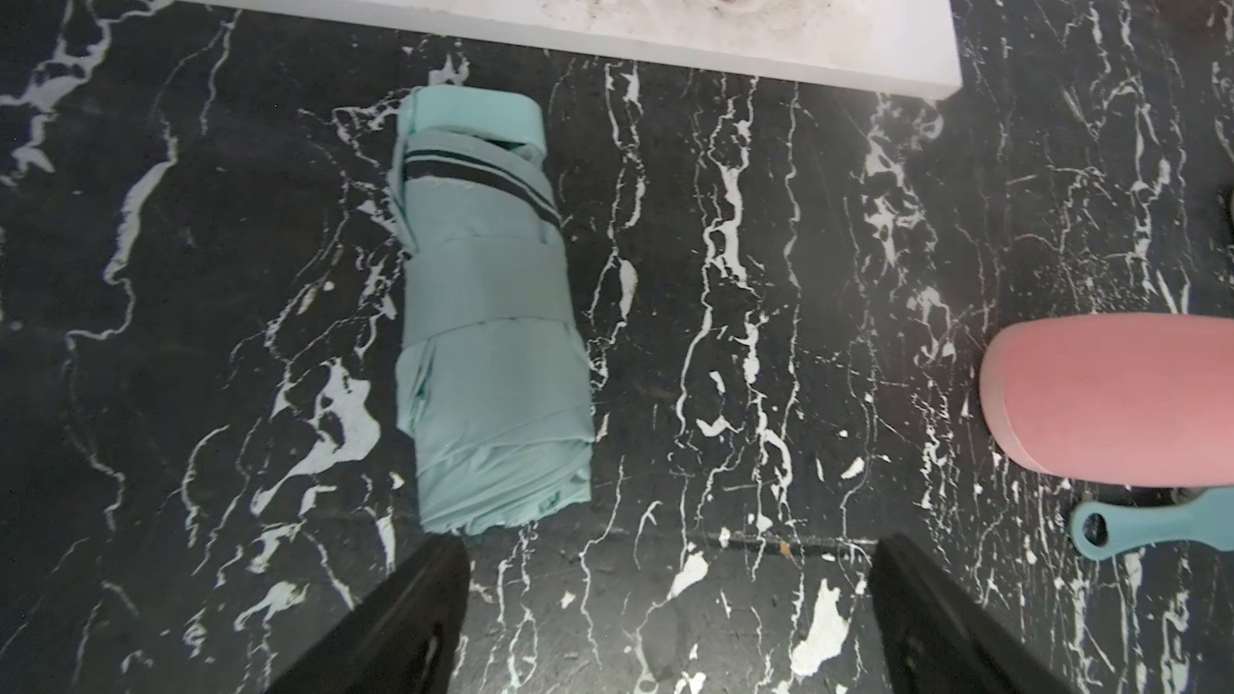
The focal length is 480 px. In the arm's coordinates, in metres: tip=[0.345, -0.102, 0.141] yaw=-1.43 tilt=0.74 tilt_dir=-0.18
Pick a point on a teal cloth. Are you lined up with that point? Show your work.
Teal cloth: pixel (494, 395)
Spot straight below the gripper: (594, 475)
Error right in the image ≈ -0.041 m
Error up in the image ≈ 0.031 m
Image right, in the arm's axes = (cos(yaw), sin(yaw)) = (cos(-1.43), sin(-1.43)) = (0.140, -0.990)
Image up, in the arm's axes = (-sin(yaw), cos(yaw)) = (0.990, 0.140)
Move = error right * image right + error up * image up = -0.041 * (0.140, -0.990) + 0.031 * (0.990, 0.140) = (0.025, 0.045) m
New position = tip + move = (0.345, -0.102) + (0.025, 0.045) = (0.370, -0.057) m
Distance to move = sqrt(0.025^2 + 0.045^2) = 0.051 m
Lined up (within 0.02 m)? 0.051 >= 0.02, so no
